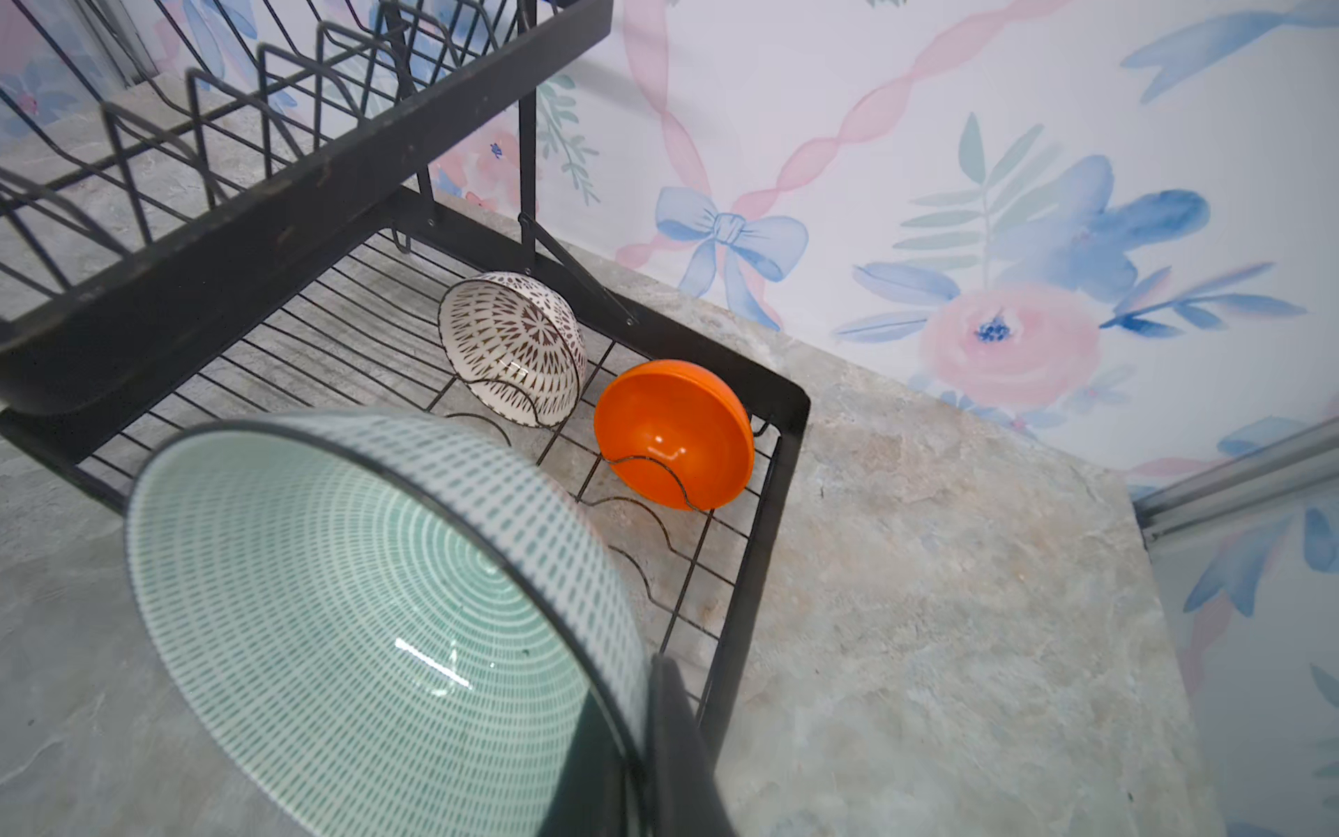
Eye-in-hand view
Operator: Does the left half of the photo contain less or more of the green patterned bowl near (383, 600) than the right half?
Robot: more
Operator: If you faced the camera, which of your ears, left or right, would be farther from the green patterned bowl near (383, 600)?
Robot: left
